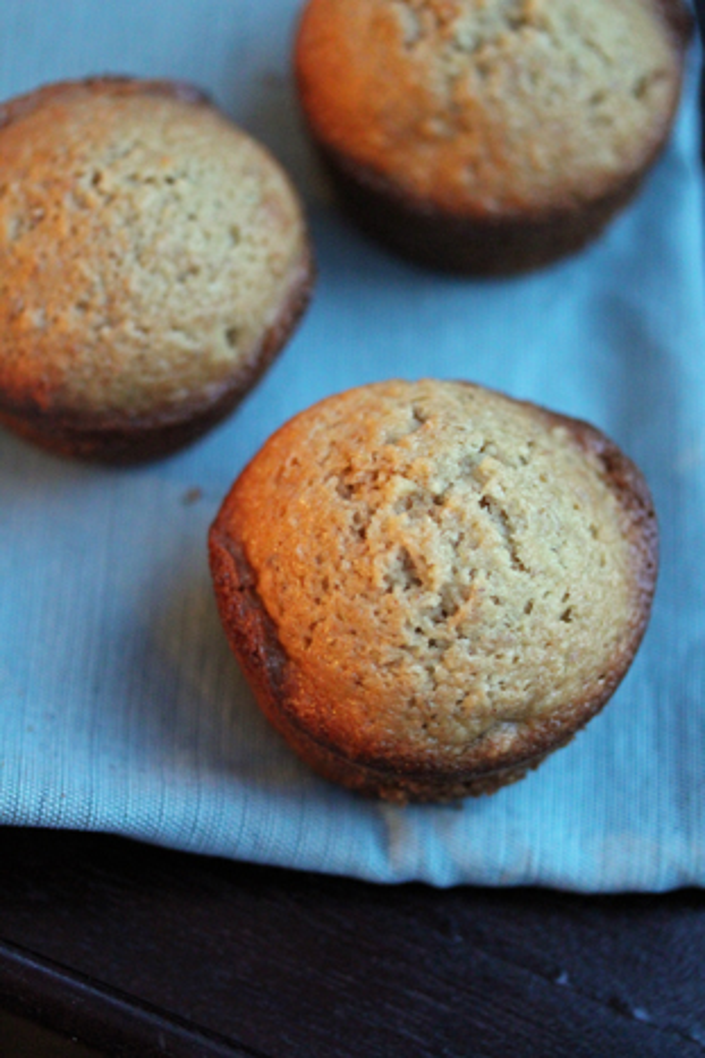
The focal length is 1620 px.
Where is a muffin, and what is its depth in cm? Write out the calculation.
Position in the image: (434, 585)
Edge pixels: (225, 626), (656, 540)
Apparent size = √((656 − 225)² + (626 − 540)²) = 439 px
Actual size ≈ 7.0 cm
Distance = focal length × actual size / apparent size = 1620 × 7.0 / 439 = 25.8 cm
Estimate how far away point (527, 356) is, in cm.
32.3
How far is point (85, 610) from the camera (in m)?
0.295
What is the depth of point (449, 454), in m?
0.256
